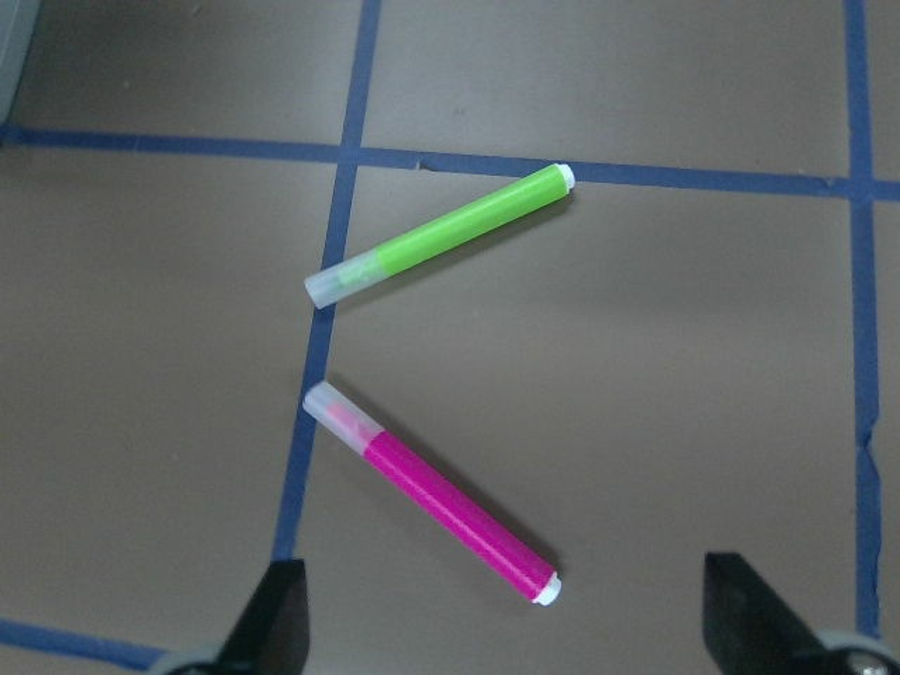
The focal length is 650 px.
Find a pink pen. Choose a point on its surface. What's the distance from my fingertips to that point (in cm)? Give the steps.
Where the fingertips would meet: pixel (500, 573), depth ≈ 16.0 cm
Pink pen: pixel (513, 561), depth ≈ 26.2 cm
Ahead = object depth - fingertip depth = 26.2 - 16.0 = 10.2 cm
Right of the fingertips ≈ 1.3 cm
Down from the fingertips ≈ 3.2 cm
Distance = √(ahead² + right² + down²) = √(10.2² + 1.3² + 3.2²) = 10.8 cm
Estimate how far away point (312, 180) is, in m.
0.32
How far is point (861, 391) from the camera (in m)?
0.28
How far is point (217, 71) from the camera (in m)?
0.34
